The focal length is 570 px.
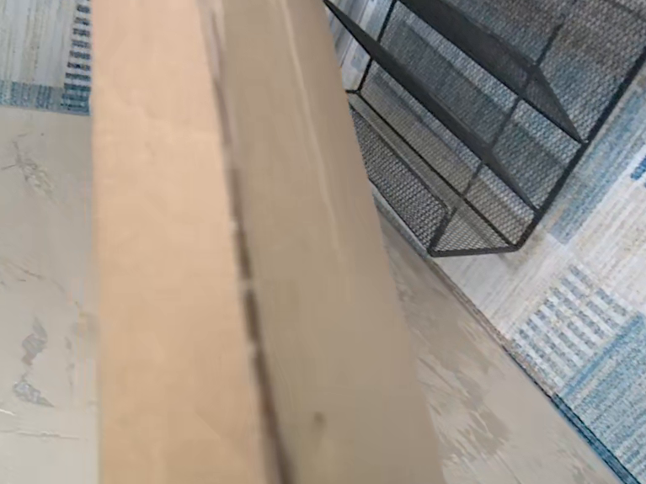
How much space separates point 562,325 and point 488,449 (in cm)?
18.0

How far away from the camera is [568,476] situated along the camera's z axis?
50.7cm

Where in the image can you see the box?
(182, 264)

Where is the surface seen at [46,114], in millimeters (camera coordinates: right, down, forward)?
(-309, -133, 595)

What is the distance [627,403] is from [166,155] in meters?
0.565

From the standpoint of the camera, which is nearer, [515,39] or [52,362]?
[52,362]

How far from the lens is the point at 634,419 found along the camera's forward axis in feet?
1.848

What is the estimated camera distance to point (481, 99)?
2.163ft

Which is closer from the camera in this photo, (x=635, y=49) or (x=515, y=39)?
(x=635, y=49)

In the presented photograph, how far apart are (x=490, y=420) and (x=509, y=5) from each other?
0.413 m

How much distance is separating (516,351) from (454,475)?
0.750 feet

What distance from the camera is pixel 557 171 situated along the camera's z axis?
0.570 m

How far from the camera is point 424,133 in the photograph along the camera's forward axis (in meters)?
0.723

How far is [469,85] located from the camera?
67.1 centimetres

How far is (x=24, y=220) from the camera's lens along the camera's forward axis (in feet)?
1.488

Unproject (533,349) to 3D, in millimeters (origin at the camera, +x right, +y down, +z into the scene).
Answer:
(212, 105, 633)

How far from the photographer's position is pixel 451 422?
19.55 inches
